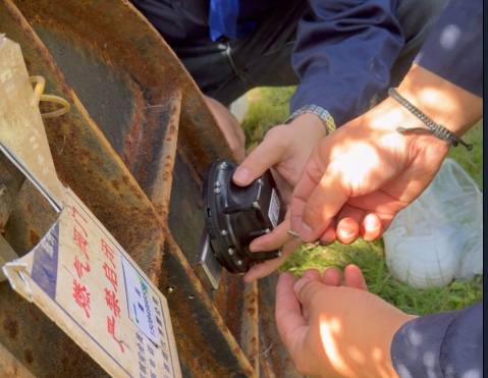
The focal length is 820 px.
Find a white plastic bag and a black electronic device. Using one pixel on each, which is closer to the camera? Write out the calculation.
White plastic bag: pixel (438, 232), depth ~ 123.6 cm
Black electronic device: pixel (234, 221), depth ~ 86.9 cm
Depths: 86.9 < 123.6
Answer: black electronic device
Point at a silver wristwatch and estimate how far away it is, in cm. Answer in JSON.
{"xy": [317, 112], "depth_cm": 101.8}
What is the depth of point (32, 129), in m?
0.624
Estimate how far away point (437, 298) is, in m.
1.182
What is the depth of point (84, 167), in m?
0.742
